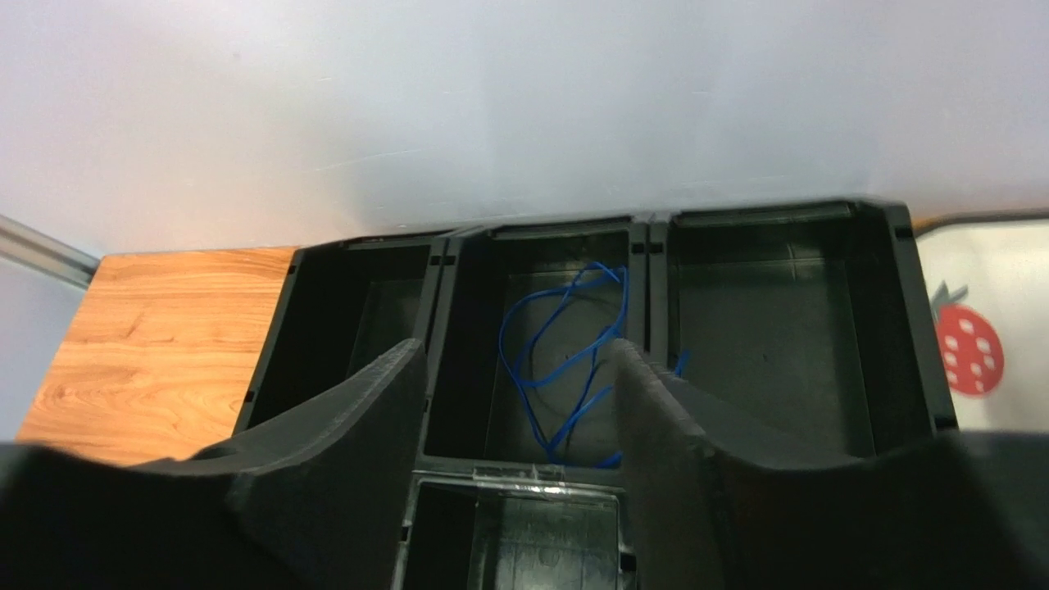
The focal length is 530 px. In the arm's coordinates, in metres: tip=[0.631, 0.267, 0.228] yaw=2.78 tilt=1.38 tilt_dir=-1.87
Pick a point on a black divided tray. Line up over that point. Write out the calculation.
Black divided tray: at (777, 289)
Spot straight below the gripper: (625, 468)
Offset right in the image ≈ 0.105 m
Offset up in the image ≈ 0.101 m
Image right, in the arm's axes = (cos(yaw), sin(yaw)) = (cos(2.78), sin(2.78)) = (-0.935, 0.354)
Image up, in the arm's axes = (-sin(yaw), cos(yaw)) = (-0.354, -0.935)
Move = offset right * image right + offset up * image up = 0.105 * (-0.935, 0.354) + 0.101 * (-0.354, -0.935) = (-0.134, -0.057) m
Target = tip + move = (0.631, 0.267) + (-0.134, -0.057) = (0.497, 0.210) m
Distance to move = sqrt((-0.134)^2 + (-0.057)^2) = 0.146 m
Lined up to begin with (within 0.02 m)? 0.146 >= 0.02, so no
